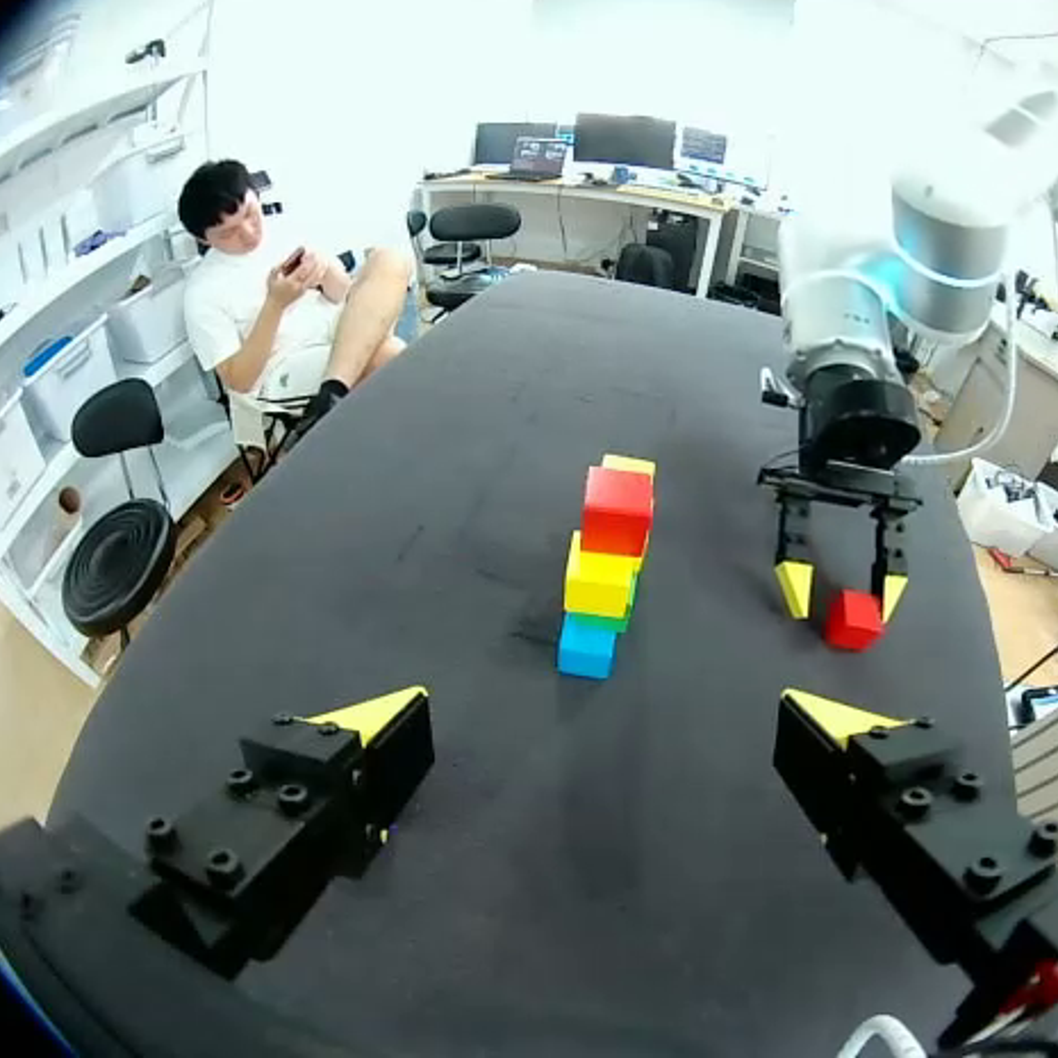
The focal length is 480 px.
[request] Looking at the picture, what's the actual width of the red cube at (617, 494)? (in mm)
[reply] 30
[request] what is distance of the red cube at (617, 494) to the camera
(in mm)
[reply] 217
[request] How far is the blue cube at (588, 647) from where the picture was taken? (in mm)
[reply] 260
